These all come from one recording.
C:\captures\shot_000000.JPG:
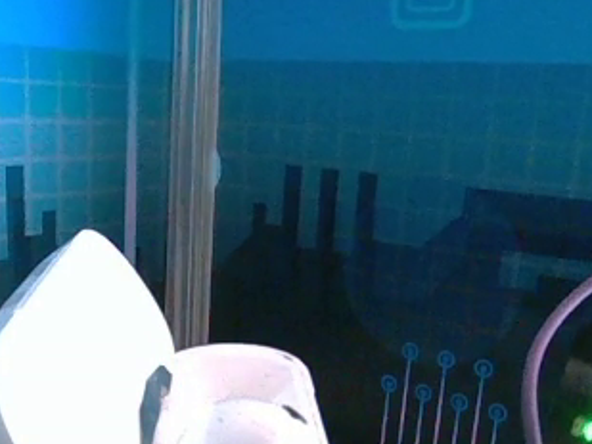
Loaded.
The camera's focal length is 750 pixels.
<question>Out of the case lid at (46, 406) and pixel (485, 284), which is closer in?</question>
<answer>The case lid at (46, 406)</answer>
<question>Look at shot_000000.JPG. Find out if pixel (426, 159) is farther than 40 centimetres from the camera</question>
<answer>Yep</answer>
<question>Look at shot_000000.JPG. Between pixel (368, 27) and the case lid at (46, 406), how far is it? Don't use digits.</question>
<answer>Seventy-one centimetres</answer>
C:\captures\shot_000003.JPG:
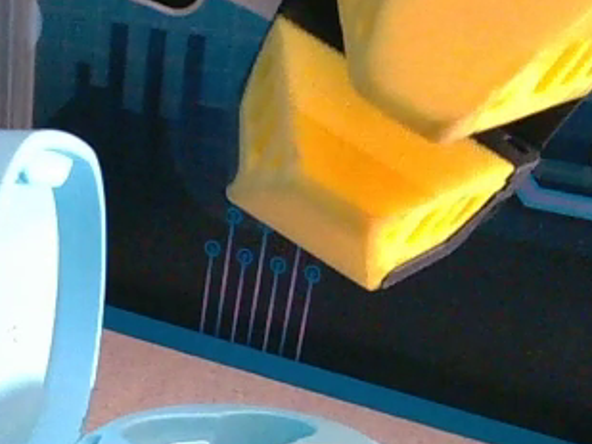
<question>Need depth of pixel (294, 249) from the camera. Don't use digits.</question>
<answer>Seventy-four centimetres</answer>
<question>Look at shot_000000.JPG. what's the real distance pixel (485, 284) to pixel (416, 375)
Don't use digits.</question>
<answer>Twelve centimetres</answer>
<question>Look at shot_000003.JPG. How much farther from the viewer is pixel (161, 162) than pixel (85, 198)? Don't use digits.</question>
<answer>Sixty-eight centimetres</answer>
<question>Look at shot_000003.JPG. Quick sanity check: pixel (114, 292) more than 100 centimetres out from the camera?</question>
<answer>Nope</answer>
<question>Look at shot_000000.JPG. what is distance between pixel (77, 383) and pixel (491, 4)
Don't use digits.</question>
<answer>Sixty-seven centimetres</answer>
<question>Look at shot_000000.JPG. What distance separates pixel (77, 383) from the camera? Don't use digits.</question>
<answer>Seven centimetres</answer>
